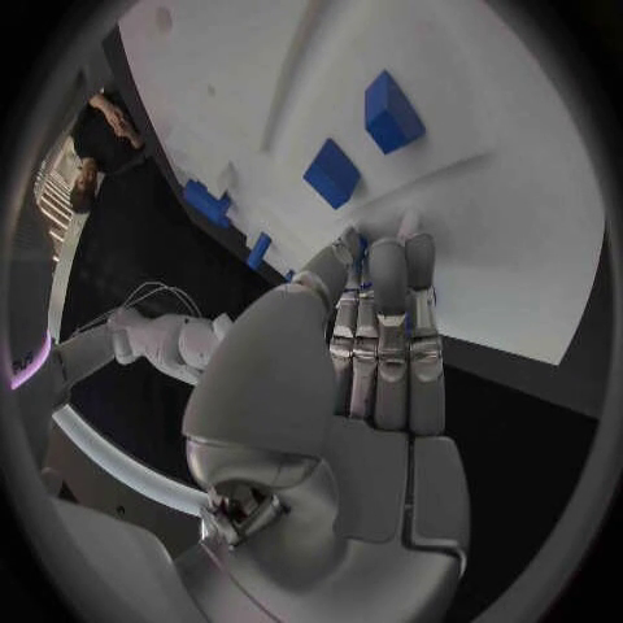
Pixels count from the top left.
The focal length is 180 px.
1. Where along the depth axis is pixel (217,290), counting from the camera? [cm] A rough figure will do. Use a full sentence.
Seen from the camera, pixel (217,290) lies at a depth of 90 cm.
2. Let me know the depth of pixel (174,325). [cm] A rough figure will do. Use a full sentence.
From the lens, pixel (174,325) is about 32 cm away.
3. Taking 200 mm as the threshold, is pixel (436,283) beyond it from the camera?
no
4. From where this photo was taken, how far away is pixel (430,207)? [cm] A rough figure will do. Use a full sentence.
The camera sees pixel (430,207) at a depth of 7 cm.
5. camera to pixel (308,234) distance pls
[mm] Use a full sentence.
Pixel (308,234) is at a depth of 167 mm.
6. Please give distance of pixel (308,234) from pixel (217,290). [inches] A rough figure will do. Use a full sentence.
From pixel (308,234) to pixel (217,290) it is 36 in.
